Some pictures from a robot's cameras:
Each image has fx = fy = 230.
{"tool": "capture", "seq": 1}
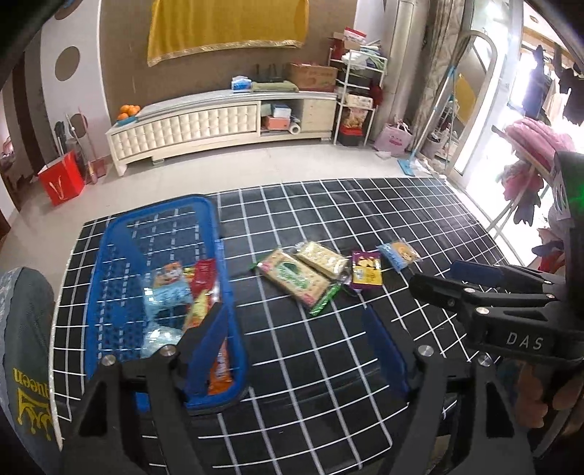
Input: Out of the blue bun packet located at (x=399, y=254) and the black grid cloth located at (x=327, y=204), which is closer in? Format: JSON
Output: {"result": "blue bun packet"}
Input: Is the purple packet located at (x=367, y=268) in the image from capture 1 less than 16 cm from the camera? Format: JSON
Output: {"result": false}
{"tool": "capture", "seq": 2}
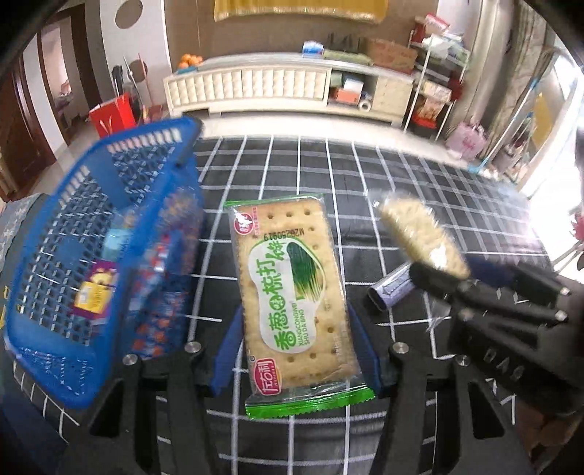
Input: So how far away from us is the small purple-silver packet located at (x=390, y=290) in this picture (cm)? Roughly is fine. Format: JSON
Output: {"result_cm": 21}
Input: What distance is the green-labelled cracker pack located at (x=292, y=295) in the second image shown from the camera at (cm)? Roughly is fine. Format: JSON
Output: {"result_cm": 11}
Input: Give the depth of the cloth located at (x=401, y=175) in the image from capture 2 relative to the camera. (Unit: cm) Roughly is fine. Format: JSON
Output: {"result_cm": 34}
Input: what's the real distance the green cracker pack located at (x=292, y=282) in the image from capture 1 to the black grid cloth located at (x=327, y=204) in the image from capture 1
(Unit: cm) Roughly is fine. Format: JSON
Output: {"result_cm": 23}
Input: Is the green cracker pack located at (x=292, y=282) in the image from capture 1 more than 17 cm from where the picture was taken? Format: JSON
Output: {"result": true}
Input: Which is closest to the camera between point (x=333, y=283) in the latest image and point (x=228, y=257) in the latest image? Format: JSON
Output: {"result": "point (x=333, y=283) in the latest image"}
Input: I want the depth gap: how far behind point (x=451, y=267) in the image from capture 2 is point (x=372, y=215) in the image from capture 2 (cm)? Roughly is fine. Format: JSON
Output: {"result_cm": 16}
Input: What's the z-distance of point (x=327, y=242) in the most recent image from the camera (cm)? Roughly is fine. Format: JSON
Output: {"result_cm": 12}
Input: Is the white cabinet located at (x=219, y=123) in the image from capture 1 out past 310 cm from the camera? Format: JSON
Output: {"result": false}
